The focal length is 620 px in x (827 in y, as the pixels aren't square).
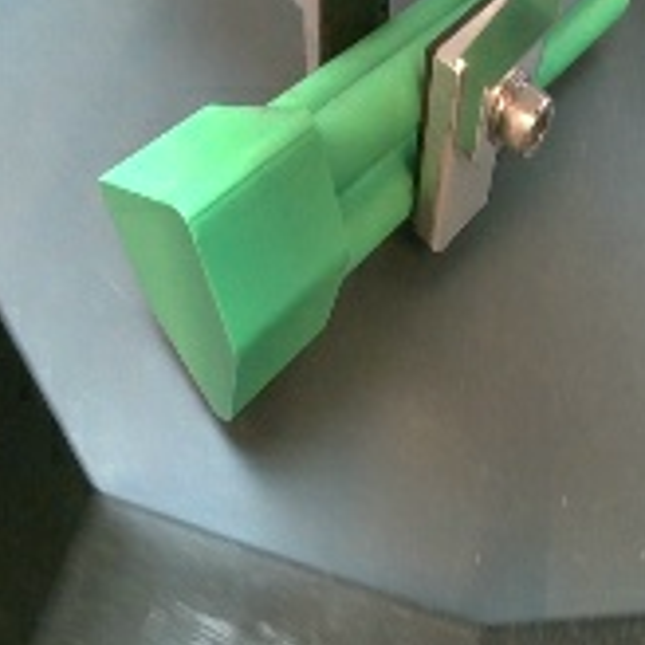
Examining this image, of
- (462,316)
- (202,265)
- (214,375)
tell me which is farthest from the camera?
(462,316)

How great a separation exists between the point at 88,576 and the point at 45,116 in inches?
3.96

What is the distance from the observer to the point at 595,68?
0.179 m

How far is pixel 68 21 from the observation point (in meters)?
0.184

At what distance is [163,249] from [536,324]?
8.3 centimetres

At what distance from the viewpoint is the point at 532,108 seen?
117 mm

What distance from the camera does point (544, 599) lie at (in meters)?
0.114

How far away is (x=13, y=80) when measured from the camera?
0.567 feet

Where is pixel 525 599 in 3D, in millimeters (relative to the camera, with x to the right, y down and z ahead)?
(37, 38, 114)

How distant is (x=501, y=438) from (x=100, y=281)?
9.3cm

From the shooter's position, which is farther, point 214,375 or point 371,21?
point 371,21

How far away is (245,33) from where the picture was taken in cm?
18.3

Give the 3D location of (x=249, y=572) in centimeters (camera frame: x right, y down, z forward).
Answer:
(-1.2, 3.2, 10.9)

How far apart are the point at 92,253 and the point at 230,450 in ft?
0.170

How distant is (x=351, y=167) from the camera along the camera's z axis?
4.84 inches

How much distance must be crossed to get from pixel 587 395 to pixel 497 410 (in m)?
0.021

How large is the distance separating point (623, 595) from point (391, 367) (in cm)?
5.6

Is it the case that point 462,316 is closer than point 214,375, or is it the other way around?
point 214,375

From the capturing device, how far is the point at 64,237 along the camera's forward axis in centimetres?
14.9

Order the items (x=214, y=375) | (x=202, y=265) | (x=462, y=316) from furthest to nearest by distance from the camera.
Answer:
(x=462, y=316), (x=214, y=375), (x=202, y=265)

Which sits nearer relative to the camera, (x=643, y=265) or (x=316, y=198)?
(x=316, y=198)

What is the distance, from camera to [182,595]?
107 millimetres

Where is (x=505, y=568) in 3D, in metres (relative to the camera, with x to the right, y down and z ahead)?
(0.035, 0.035, 0.116)
